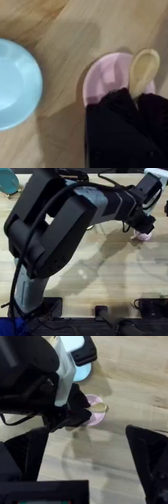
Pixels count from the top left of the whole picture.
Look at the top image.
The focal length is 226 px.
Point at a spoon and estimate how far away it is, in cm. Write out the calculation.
Location: (144, 69)
Endpoints: (130, 67), (153, 78)
Size in pixels = √((153 − 130)² + (78 − 67)²) = 25 px
Actual size ≈ 2.3 cm
Distance from the camera = focal length × actual size / size in pixels = 226 × 2.3 / 25 = 20.8 cm
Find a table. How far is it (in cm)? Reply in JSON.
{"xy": [70, 4], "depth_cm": 22.2}
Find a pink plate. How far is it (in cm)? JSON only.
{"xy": [103, 79], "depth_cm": 21.9}
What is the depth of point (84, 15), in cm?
22.6
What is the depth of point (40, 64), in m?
0.21
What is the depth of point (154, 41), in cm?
25.1
